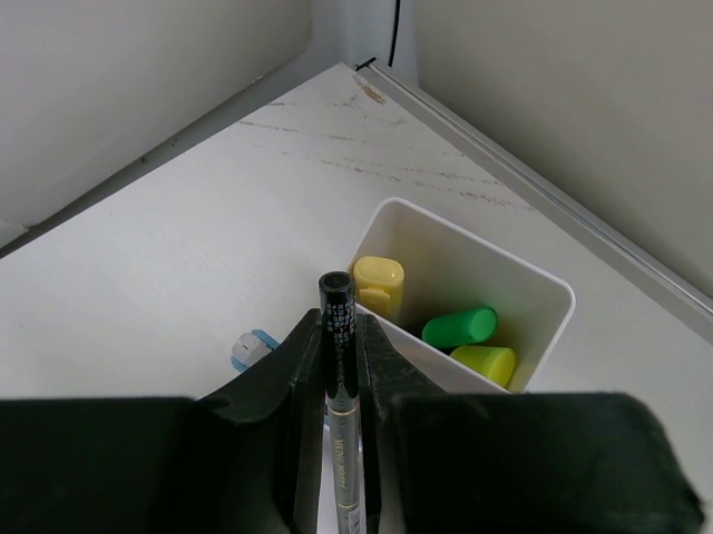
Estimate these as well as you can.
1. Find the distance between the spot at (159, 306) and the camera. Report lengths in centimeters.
32
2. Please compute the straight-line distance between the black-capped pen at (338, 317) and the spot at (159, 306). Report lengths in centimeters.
24
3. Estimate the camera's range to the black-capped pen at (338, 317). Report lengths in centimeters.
12
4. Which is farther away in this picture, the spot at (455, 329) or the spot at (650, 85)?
spot at (650, 85)
